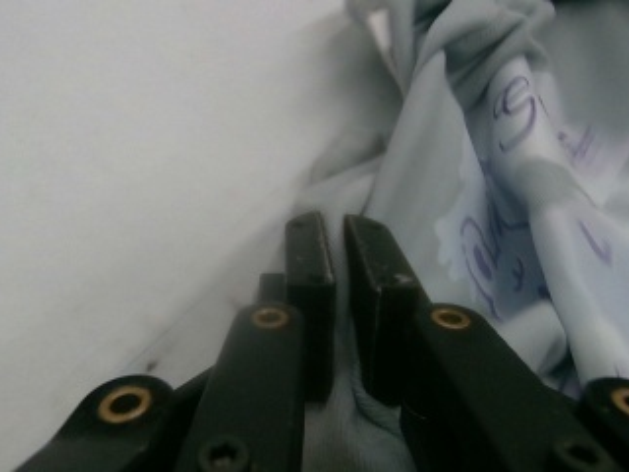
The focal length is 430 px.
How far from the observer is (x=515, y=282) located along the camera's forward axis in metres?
0.140

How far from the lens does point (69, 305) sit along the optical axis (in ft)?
0.413

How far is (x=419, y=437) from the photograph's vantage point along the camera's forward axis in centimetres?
7.4

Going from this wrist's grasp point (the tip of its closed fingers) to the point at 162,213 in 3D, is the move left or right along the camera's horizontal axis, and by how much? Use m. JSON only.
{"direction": "left", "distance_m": 0.057}

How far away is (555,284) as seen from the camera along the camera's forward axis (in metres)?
0.124

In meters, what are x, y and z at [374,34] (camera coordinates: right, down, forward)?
(0.025, -0.086, 0.183)

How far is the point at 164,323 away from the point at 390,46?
137 mm

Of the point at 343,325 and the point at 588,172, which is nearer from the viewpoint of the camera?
the point at 343,325

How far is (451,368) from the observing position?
64mm

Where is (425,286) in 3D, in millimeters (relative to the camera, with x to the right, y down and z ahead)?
(33, 15, 130)

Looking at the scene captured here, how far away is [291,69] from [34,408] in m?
0.164

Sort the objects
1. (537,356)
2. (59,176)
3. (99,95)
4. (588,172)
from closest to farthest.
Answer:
(537,356) → (59,176) → (99,95) → (588,172)

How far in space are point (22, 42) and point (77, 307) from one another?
0.405 feet

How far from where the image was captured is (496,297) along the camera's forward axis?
0.460 feet

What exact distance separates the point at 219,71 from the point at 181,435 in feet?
0.533

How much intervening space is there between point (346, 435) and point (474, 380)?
1.45 inches

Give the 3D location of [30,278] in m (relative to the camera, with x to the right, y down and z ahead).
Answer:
(-0.088, 0.013, 0.127)

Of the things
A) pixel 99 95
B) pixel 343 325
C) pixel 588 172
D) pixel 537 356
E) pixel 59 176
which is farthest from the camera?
pixel 588 172

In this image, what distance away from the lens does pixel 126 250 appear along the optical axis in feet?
0.453

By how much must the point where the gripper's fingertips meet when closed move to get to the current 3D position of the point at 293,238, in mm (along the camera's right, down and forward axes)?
(-8, -7, -11)

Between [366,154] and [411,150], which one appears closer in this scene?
[411,150]

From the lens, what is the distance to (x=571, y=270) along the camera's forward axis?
123mm

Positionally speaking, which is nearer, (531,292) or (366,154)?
(531,292)

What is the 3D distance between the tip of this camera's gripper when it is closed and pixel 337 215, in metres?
0.024

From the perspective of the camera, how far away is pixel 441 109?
0.161 metres

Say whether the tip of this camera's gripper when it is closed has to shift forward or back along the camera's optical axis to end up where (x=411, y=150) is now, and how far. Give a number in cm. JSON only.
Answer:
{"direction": "forward", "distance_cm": 3.3}

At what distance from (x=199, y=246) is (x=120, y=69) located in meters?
0.090
